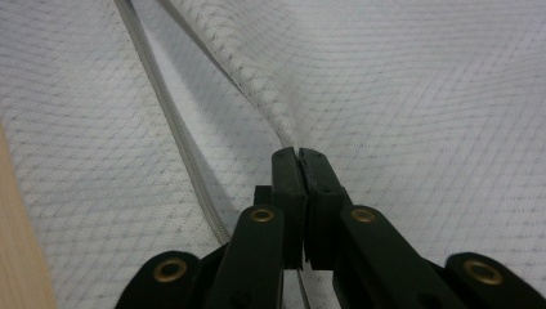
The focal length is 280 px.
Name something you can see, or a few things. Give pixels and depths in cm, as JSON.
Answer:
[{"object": "zipper", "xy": [173, 122], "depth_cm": 14.2}]

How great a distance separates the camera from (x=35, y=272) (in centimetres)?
12.2

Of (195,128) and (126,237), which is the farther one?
(195,128)

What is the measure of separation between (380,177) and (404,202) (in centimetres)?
1.7

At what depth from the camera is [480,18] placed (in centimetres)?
20.1

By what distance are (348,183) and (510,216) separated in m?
0.095

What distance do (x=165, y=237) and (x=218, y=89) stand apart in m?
0.075

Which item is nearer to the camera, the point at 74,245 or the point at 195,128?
the point at 74,245

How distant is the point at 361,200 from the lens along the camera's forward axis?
0.142 meters

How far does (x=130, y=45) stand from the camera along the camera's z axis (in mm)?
163

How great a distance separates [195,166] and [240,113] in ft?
0.108

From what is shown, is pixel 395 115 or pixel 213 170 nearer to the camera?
pixel 213 170

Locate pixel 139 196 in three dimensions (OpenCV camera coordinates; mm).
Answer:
(-57, 18, 120)

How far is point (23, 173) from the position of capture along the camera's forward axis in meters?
0.124

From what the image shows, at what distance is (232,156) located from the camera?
0.132 metres

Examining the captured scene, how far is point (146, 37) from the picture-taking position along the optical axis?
0.535 ft

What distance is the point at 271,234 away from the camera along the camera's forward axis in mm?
64

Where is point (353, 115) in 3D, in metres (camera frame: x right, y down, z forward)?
(0.047, -0.023, 0.162)
